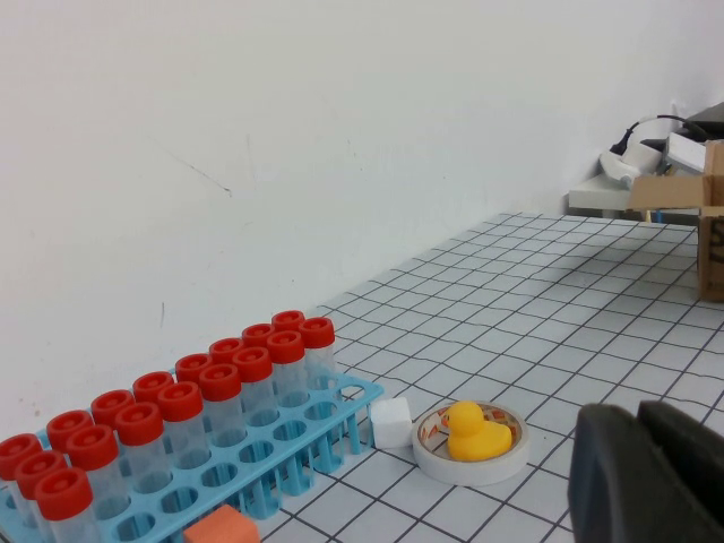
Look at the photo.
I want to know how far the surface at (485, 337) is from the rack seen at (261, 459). 33.8 centimetres.
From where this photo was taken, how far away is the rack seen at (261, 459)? 51.5 centimetres.
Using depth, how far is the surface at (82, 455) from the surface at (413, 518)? 22.7 centimetres.
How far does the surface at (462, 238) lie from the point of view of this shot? 115.2 centimetres.
